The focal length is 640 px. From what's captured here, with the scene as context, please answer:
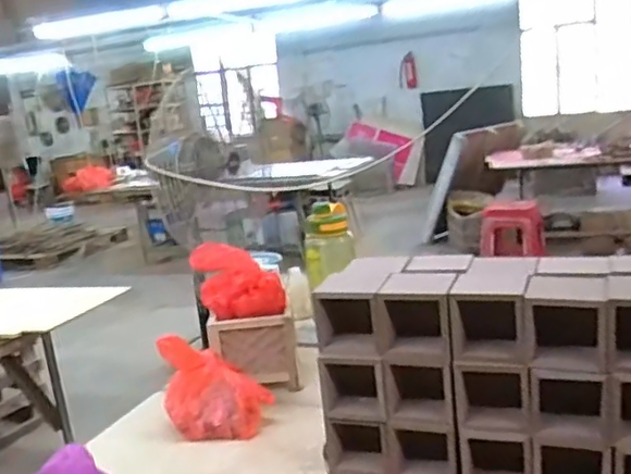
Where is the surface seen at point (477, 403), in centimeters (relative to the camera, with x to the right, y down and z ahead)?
(14.5, 15.0, 57.7)

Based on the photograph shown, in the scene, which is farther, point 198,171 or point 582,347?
point 198,171

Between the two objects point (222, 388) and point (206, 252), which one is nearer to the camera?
point (222, 388)

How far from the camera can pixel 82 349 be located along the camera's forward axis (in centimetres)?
271.3

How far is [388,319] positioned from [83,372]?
2.424m

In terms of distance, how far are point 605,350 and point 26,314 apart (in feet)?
5.691

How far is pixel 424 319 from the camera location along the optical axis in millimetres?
558

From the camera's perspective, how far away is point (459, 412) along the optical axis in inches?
21.85

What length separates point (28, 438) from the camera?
7.446ft

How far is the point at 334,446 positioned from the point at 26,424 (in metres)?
2.049

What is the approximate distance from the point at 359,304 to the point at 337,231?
760 mm

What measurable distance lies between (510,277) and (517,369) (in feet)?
0.269

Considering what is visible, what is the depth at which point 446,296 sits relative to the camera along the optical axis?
1.779 feet

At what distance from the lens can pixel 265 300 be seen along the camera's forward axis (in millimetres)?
1077

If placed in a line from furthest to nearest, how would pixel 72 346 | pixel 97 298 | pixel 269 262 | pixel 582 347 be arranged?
pixel 72 346 > pixel 97 298 > pixel 269 262 > pixel 582 347

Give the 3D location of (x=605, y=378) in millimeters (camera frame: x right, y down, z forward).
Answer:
(229, 112, 508)

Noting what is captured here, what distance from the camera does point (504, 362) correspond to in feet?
1.765

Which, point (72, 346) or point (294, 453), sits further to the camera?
point (72, 346)

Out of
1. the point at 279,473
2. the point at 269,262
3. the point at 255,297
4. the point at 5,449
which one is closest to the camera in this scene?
the point at 279,473

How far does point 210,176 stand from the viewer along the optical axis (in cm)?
177.0

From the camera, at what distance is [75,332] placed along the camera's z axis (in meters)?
2.697

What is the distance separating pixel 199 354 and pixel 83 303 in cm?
108.0

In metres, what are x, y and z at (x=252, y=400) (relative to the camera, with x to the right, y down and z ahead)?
(-0.093, 0.243, 0.956)
